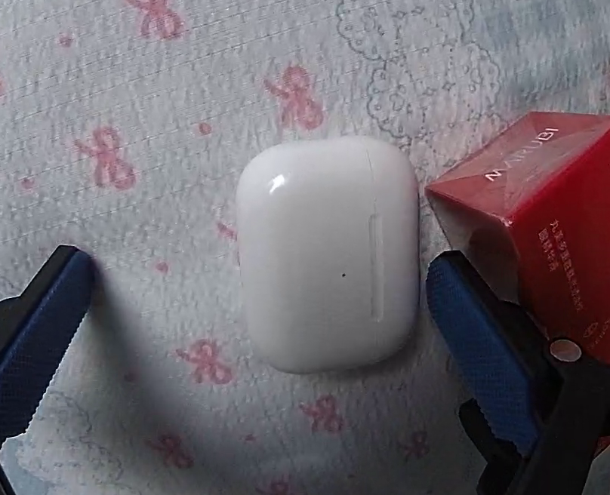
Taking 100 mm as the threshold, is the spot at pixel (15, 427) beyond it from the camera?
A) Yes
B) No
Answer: B
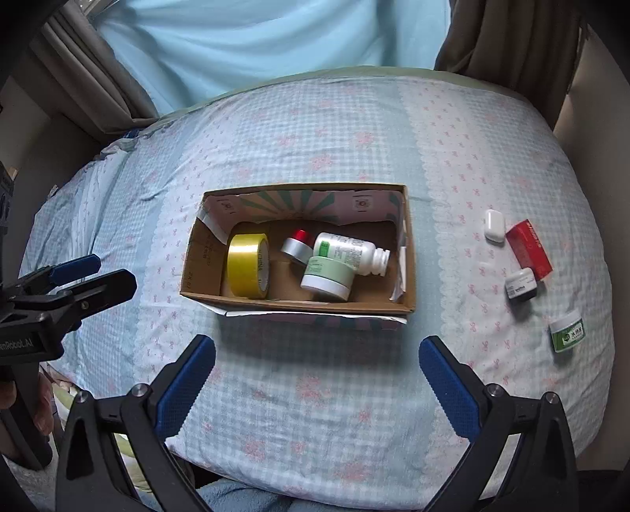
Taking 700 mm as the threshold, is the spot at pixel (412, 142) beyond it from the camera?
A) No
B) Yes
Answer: A
